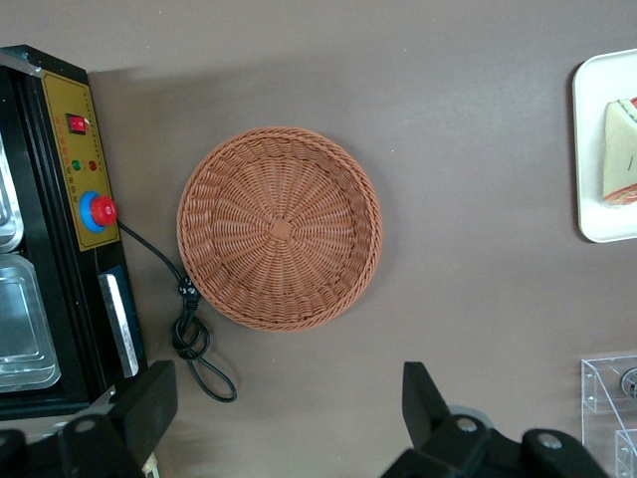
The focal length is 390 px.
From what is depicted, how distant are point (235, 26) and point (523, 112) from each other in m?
0.43

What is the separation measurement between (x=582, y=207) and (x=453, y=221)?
0.19 metres

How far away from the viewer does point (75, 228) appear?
1.621 ft

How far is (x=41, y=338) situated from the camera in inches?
21.16

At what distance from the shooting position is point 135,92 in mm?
572

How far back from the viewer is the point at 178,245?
1.822 feet

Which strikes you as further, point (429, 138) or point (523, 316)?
point (523, 316)

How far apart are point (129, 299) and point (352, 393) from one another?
15.41 inches

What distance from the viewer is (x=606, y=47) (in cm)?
53.5

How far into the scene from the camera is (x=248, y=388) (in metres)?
0.65

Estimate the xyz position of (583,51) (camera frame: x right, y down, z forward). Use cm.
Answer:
(36.7, -27.0, 53.7)

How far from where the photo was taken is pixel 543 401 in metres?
0.63

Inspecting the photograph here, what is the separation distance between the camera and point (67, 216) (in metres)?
0.48

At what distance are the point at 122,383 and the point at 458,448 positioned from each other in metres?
0.58

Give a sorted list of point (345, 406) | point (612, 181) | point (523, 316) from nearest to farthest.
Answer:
point (612, 181), point (523, 316), point (345, 406)

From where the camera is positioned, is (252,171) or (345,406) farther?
(345,406)

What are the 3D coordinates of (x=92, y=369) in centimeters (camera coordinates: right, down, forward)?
(-30.7, 16.9, 51.4)

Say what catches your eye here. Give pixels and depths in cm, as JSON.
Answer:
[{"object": "tray", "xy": [589, 148], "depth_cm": 55.6}, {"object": "reddish-brown wicker basket", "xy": [281, 228], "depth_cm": 58.1}]
